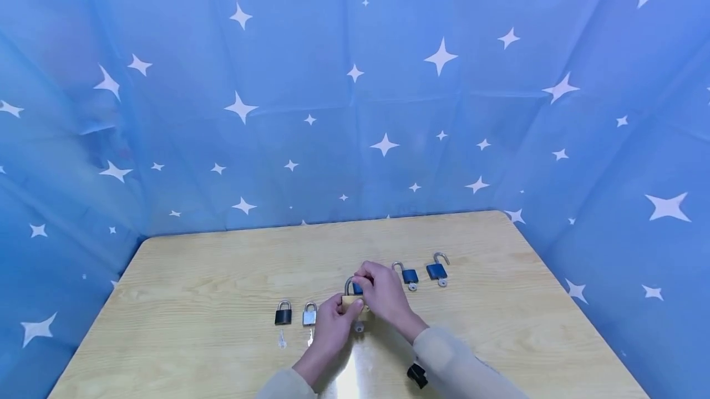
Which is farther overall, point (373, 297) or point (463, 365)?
point (373, 297)

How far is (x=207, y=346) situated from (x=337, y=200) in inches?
16.76

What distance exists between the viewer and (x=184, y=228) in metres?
0.69

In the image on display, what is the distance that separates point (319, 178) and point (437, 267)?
14.16 inches

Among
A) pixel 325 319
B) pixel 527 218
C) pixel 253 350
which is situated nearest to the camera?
pixel 325 319

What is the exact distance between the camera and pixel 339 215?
71.8 cm

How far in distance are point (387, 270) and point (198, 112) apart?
0.46 metres

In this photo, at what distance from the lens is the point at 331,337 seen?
0.41m

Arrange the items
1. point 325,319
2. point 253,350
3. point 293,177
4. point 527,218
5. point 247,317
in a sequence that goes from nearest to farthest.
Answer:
point 325,319, point 253,350, point 247,317, point 293,177, point 527,218

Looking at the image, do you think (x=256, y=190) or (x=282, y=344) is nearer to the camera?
(x=282, y=344)

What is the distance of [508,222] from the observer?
0.71 metres

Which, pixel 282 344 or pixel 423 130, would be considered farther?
pixel 423 130

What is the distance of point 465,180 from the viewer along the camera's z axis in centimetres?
67.2

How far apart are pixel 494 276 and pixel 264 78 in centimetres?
65.0

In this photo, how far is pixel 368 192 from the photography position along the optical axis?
67.3 cm

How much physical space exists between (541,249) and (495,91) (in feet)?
1.43

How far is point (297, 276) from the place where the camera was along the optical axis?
59.9 cm

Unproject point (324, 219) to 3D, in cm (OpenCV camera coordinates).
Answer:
(-6.3, 6.2, 72.3)

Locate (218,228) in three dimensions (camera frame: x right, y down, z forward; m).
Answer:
(-0.343, 0.086, 0.698)

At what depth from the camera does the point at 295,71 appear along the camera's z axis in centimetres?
45.7

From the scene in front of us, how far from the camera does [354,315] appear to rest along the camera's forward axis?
1.468ft

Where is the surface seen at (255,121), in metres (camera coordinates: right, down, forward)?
(-0.177, -0.168, 0.507)

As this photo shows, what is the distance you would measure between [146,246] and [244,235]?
0.792ft
